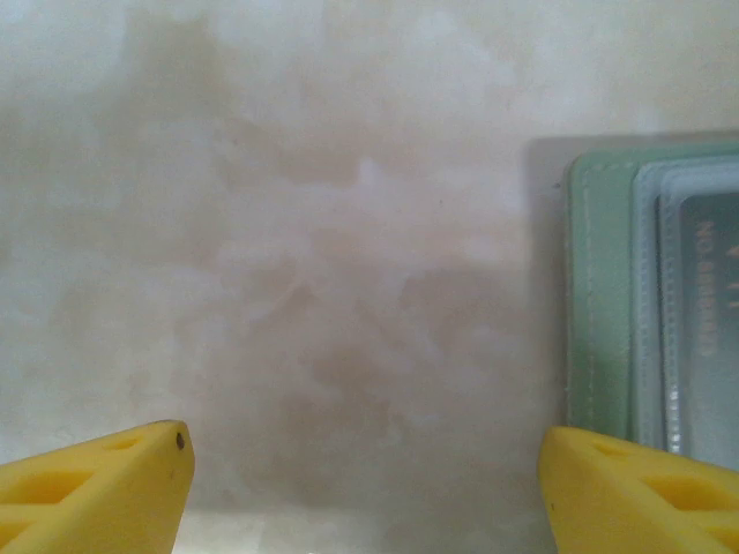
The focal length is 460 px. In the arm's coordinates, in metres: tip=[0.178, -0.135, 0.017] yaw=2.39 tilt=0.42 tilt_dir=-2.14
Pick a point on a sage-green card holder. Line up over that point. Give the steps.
Sage-green card holder: pixel (621, 219)
Where the gripper would land: (369, 427)
Offset right in the image: about 0.050 m
Offset up in the image: about 0.046 m
Image right, in the arm's axes = (cos(yaw), sin(yaw)) = (cos(2.39), sin(2.39)) = (-0.731, 0.683)
Image up, in the arm's axes = (-sin(yaw), cos(yaw)) = (-0.683, -0.731)
Move = offset right * image right + offset up * image up = 0.050 * (-0.731, 0.683) + 0.046 * (-0.683, -0.731) = (-0.068, 0.001) m
New position = tip + move = (0.178, -0.135) + (-0.068, 0.001) = (0.110, -0.134) m
Length of the move = sqrt((-0.068)^2 + 0.001^2) = 0.068 m
Lined up before the move (within 0.02 m)? 0.068 >= 0.02, so no
